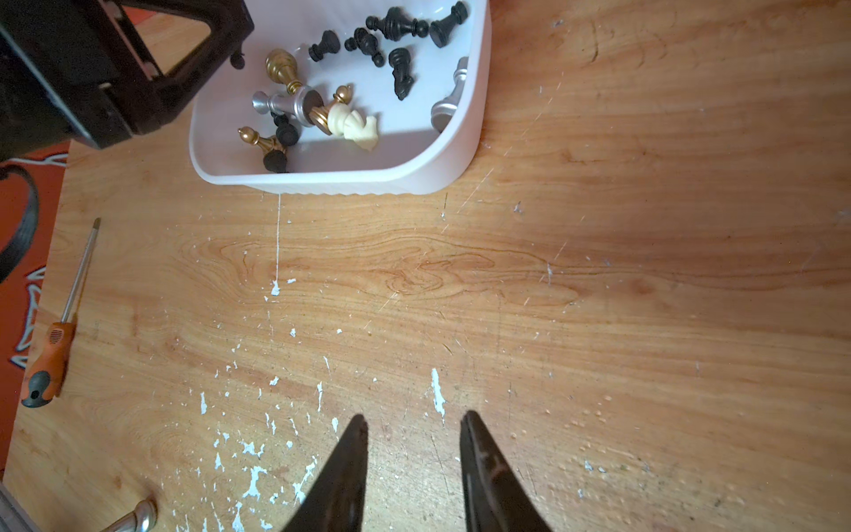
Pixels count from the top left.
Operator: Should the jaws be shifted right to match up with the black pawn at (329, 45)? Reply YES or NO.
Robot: NO.
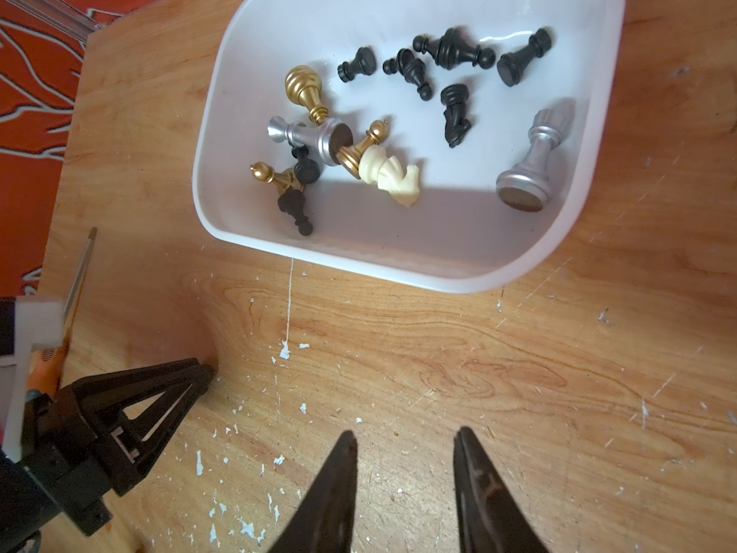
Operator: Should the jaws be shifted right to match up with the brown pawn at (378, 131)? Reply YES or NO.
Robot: NO.
